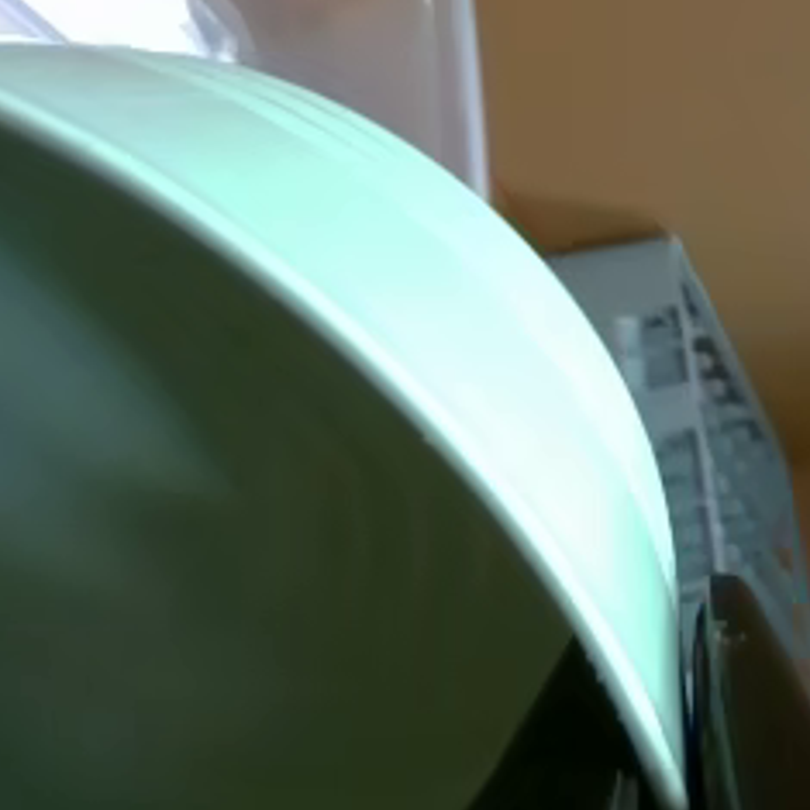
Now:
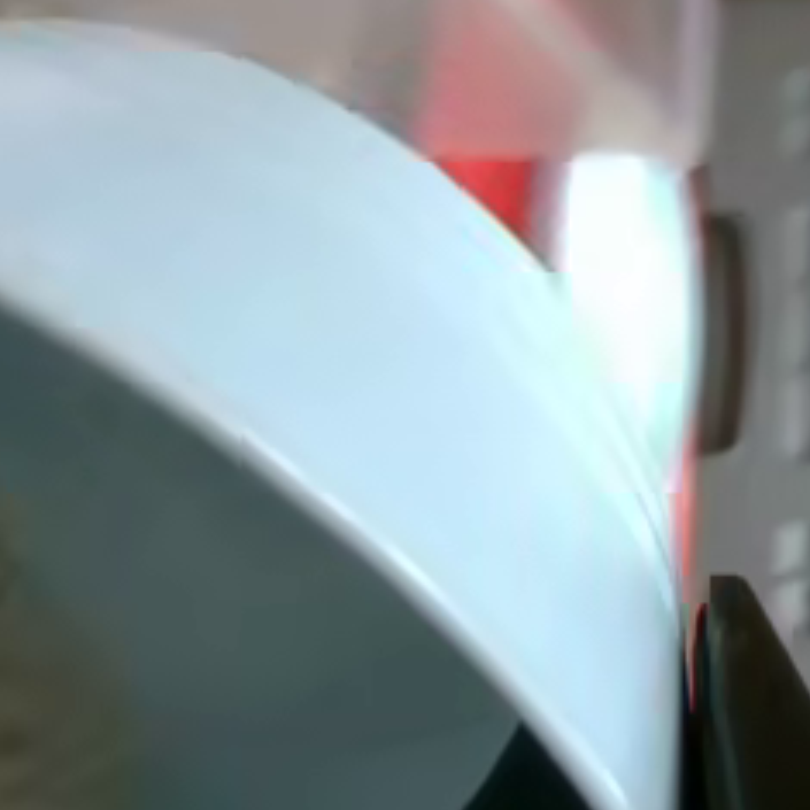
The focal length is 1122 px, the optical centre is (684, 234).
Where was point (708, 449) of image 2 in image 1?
hidden
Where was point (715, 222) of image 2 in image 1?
hidden
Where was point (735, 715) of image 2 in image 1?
on the gripper
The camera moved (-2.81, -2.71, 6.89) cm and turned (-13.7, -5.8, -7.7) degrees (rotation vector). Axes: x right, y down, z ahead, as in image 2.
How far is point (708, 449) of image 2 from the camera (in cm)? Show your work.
Same point in image 1: hidden, so can't triangulate
Estimated depth: about 64.9 cm
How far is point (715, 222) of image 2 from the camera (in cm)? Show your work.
Same point in image 1: hidden, so can't triangulate
Estimated depth: about 70.1 cm
